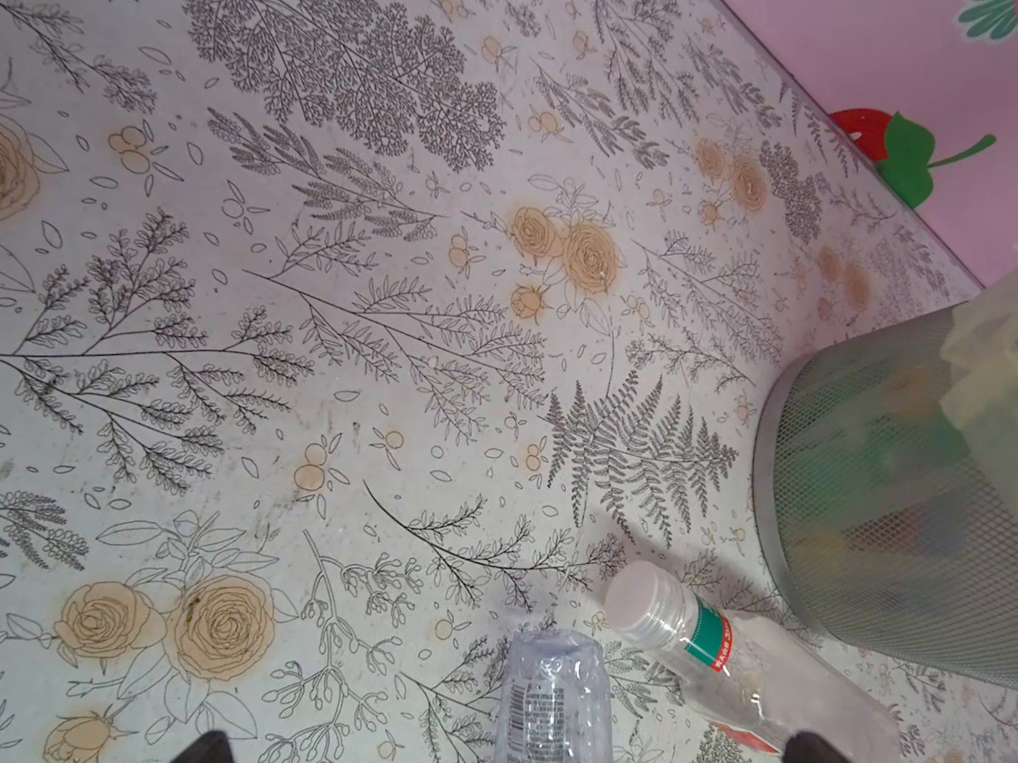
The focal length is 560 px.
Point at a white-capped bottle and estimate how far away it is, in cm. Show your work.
Position in the image: (756, 680)
Edge pixels: (735, 727), (797, 639)
Size in the image = √((797 - 735)² + (727 - 639)²) = 108 px
Actual size ≈ 5.9 cm
Distance from the camera = focal length × actual size / size in the image = 560 × 5.9 / 108 = 30.6 cm
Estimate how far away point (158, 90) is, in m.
0.232
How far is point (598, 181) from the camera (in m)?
0.343
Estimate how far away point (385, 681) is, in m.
0.256
